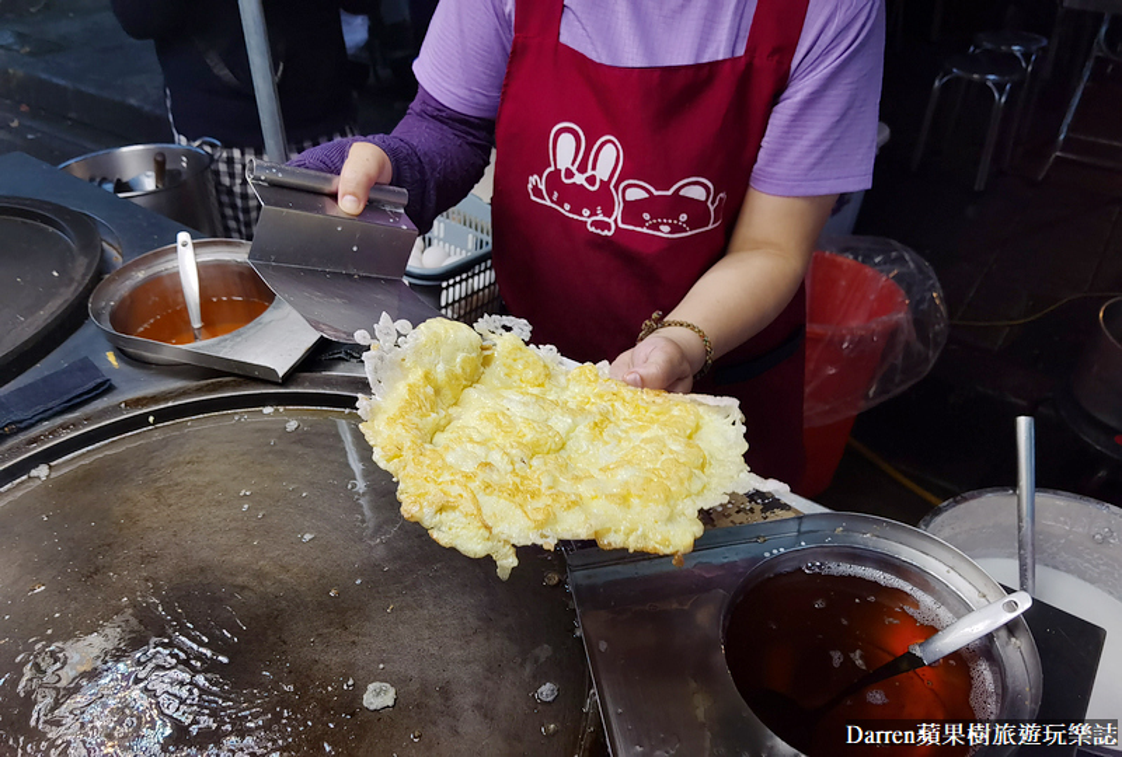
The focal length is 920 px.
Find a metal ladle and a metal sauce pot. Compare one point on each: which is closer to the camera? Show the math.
Metal ladle: pixel (1027, 502), depth ~ 53.7 cm
Metal sauce pot: pixel (159, 180), depth ~ 102.1 cm
Compare the depths: 53.7 < 102.1
Closer to the camera: metal ladle
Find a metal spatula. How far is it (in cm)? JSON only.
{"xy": [333, 251], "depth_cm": 60.4}
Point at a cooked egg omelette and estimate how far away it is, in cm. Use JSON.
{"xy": [542, 446], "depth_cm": 53.3}
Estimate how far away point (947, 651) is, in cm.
46.4
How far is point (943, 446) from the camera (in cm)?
116.1
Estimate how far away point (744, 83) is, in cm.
62.5
